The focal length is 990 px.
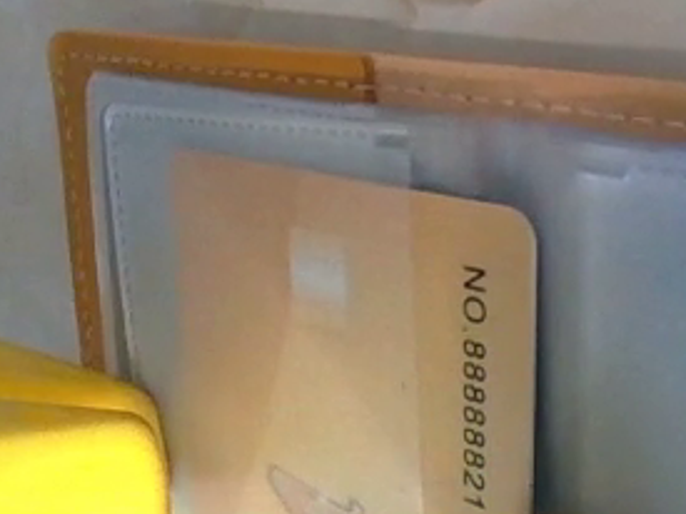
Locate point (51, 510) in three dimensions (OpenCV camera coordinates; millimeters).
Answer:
(-31, 27, 113)

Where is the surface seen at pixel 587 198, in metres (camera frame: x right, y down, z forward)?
(0.021, -0.005, 0.083)

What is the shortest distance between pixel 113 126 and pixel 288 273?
0.116 ft

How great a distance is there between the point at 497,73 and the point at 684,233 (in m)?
0.03

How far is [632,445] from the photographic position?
0.278 ft

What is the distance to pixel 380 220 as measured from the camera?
9.9cm

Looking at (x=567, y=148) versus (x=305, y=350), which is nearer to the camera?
(x=567, y=148)

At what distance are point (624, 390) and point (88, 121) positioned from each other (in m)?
0.08

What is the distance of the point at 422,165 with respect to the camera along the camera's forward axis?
9.5 cm

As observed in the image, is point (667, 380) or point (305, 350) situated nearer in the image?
point (667, 380)

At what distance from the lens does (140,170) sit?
12.7cm

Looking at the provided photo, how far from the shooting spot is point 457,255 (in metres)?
0.09

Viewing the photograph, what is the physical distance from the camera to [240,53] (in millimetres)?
114

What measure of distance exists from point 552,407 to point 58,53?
88mm

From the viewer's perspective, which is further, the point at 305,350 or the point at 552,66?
the point at 305,350

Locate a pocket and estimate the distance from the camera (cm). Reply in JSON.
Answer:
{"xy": [340, 343], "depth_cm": 10.7}

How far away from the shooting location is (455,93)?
0.307 feet

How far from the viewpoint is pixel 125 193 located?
5.16 inches
